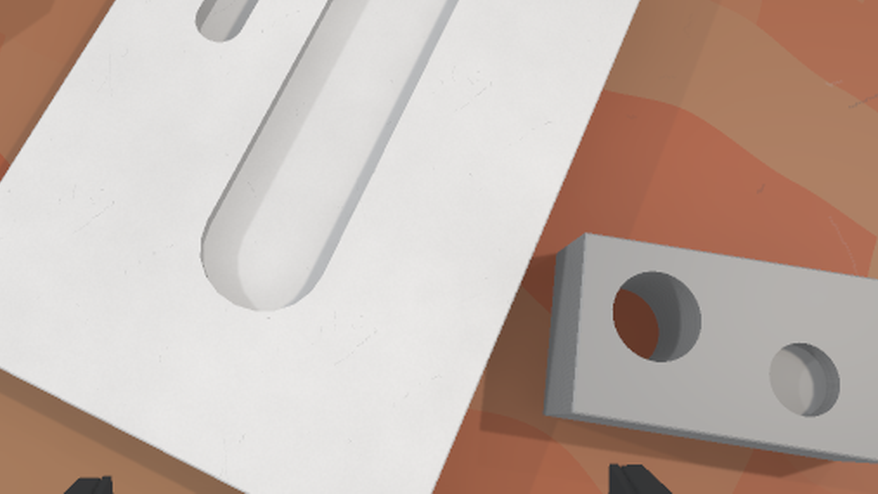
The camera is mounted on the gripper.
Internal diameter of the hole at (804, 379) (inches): 0.7
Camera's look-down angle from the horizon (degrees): 75
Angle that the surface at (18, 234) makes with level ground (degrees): 0
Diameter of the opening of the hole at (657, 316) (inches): 0.9
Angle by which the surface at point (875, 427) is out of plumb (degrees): 90
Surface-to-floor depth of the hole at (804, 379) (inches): 0.2
